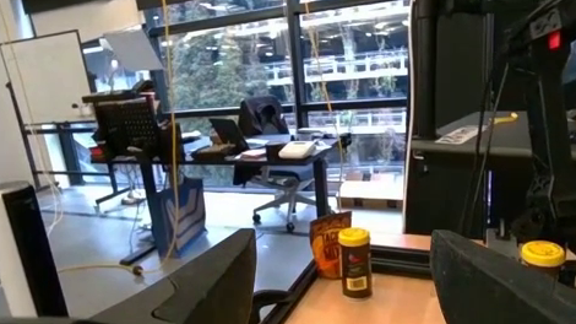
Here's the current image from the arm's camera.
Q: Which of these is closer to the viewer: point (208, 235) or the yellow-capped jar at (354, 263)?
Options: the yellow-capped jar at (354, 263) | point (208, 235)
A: the yellow-capped jar at (354, 263)
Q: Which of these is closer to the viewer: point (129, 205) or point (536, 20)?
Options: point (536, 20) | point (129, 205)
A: point (536, 20)
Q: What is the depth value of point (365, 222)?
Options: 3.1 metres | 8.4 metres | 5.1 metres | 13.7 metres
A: 3.1 metres
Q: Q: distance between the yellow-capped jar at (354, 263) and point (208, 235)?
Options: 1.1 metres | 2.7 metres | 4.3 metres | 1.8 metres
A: 2.7 metres
